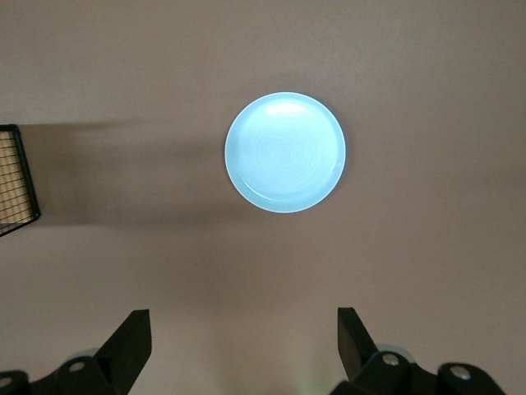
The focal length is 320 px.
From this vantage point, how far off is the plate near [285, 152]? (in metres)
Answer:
0.504 m, roughly.
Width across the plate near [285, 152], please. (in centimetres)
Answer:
18.9 cm or so.
